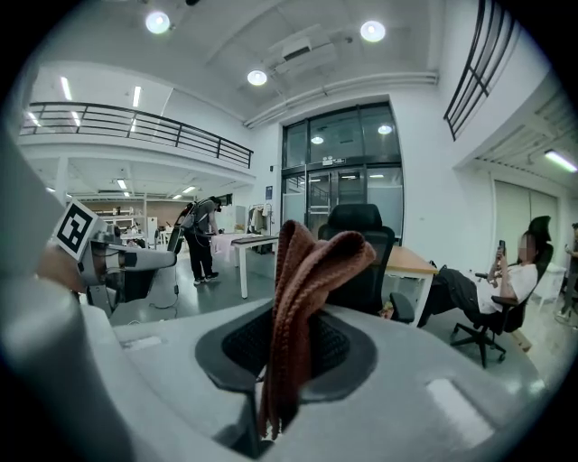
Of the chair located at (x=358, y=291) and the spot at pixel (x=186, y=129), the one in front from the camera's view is the chair located at (x=358, y=291).
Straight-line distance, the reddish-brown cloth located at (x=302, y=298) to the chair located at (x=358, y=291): 0.91 m.
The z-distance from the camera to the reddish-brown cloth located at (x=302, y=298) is 0.07 m.
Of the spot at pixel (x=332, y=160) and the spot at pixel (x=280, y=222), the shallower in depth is the spot at pixel (x=332, y=160).
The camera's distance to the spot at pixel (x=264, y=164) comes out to 4.31 m.
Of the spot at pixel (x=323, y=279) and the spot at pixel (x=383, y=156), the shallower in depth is the spot at pixel (x=323, y=279).
